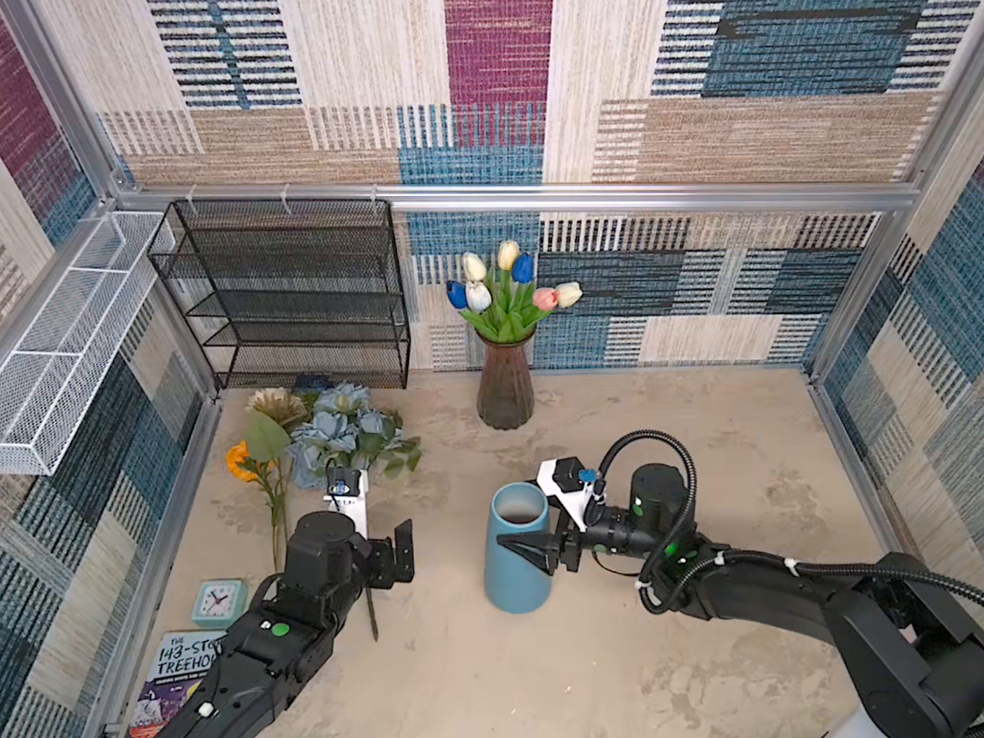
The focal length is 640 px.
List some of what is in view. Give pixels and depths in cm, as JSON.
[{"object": "dark blue tulip", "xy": [522, 267], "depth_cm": 94.9}, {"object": "red ribbed glass vase", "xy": [507, 376], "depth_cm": 106.0}, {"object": "cream tulip", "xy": [473, 267], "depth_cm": 97.0}, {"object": "pink tulip", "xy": [545, 299], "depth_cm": 92.4}]
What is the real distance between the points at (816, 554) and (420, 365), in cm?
77.4
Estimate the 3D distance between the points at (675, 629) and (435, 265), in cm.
70.3
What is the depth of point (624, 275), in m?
1.125
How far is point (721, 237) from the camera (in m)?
1.075
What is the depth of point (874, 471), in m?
1.130
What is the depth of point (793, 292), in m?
1.163
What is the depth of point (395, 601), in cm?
94.0
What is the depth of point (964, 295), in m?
0.899
